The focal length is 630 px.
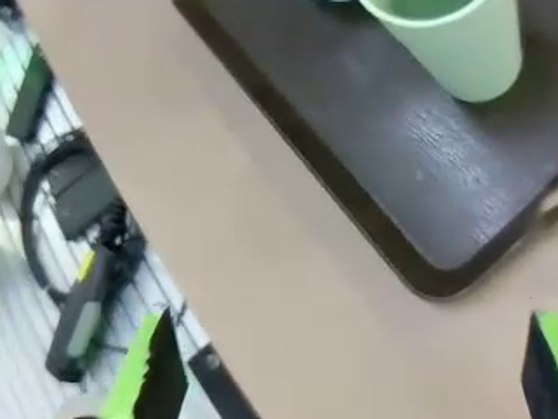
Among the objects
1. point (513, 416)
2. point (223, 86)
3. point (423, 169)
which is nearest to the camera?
point (513, 416)

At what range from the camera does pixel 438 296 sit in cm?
41.3

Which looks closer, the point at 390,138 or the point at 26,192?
the point at 390,138

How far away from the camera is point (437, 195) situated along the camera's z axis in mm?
444

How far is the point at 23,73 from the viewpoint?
2.948 ft

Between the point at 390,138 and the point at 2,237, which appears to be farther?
the point at 2,237

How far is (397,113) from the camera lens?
1.528 ft

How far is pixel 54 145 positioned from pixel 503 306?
24.91 inches

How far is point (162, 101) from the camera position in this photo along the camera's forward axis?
1.897 feet

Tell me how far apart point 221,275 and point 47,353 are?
0.406 m

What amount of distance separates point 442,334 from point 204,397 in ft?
1.077

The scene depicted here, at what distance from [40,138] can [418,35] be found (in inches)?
27.19

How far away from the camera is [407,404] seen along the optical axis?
437 millimetres

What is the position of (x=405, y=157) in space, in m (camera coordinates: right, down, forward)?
(0.093, -0.038, 0.458)

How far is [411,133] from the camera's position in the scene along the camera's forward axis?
459 millimetres

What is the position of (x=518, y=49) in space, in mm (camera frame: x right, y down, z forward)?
(163, -108, 399)

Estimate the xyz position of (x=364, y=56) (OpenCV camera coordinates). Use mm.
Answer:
(66, -120, 484)

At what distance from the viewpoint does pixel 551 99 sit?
413 millimetres

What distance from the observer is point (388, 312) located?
1.484 ft

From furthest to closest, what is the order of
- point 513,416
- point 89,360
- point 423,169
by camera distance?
point 89,360 > point 423,169 > point 513,416

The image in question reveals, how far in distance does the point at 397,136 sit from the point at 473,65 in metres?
0.112

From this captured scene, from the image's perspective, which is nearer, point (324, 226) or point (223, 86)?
point (324, 226)

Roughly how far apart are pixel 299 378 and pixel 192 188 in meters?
0.187
